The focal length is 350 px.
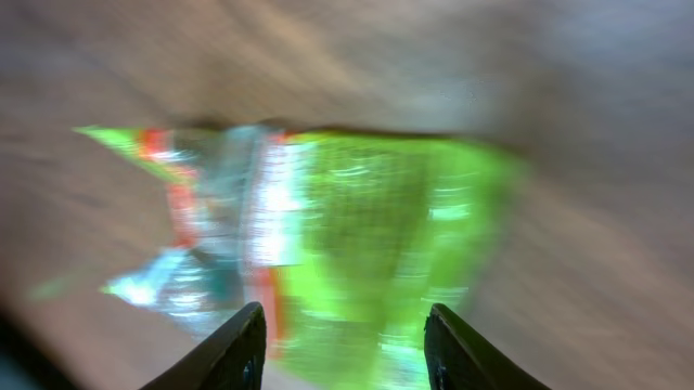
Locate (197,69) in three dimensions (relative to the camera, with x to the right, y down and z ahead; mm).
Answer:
(-72, -61, 173)

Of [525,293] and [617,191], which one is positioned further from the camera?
[525,293]

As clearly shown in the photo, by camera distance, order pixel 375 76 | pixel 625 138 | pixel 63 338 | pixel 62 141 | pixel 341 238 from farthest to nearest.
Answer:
pixel 63 338 > pixel 62 141 > pixel 341 238 > pixel 375 76 > pixel 625 138

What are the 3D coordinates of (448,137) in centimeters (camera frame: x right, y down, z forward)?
(4.0, -2.2, 13.4)

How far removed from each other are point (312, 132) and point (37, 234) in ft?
0.930

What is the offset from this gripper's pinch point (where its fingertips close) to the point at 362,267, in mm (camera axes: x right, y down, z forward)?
(9, -1, 67)

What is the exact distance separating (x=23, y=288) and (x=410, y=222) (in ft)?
1.273

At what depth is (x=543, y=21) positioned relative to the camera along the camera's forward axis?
0.111 meters

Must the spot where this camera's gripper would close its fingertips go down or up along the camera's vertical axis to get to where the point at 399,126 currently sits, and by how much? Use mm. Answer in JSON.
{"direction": "up", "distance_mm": 62}

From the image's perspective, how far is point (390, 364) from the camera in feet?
0.558

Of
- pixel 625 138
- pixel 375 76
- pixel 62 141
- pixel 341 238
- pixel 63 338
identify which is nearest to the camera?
pixel 625 138

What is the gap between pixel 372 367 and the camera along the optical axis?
175mm

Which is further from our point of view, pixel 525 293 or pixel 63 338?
pixel 63 338

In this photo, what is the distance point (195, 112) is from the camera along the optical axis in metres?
0.182

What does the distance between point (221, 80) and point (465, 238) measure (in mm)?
133

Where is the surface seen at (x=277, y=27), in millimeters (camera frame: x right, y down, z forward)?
(-28, -71, 149)

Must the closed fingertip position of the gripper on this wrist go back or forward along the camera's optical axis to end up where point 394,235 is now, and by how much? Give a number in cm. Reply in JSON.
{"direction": "forward", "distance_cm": 5.8}

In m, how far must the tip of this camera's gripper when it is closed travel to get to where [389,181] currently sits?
0.069

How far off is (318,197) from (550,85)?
0.100 m

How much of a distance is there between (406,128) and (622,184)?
0.076m

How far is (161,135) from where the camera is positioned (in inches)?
7.69

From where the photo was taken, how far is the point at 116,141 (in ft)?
0.705

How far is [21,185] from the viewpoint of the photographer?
277mm

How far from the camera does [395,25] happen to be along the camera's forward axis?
13.0cm

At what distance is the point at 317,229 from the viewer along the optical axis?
0.537 feet

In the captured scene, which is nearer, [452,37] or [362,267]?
[452,37]

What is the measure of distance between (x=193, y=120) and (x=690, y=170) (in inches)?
8.00
